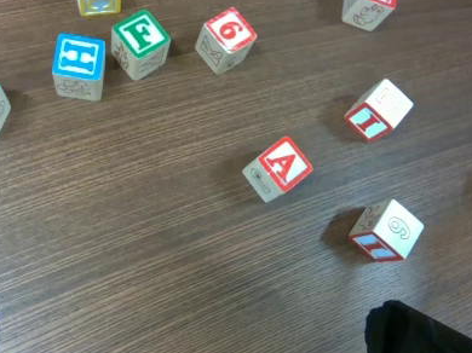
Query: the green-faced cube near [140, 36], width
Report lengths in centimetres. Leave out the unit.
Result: 3.9
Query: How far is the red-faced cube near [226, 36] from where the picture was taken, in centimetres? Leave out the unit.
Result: 27.2
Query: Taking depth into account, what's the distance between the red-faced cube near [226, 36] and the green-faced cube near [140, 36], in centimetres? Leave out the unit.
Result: 6.0
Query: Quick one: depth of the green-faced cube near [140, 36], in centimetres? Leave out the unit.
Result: 25.8
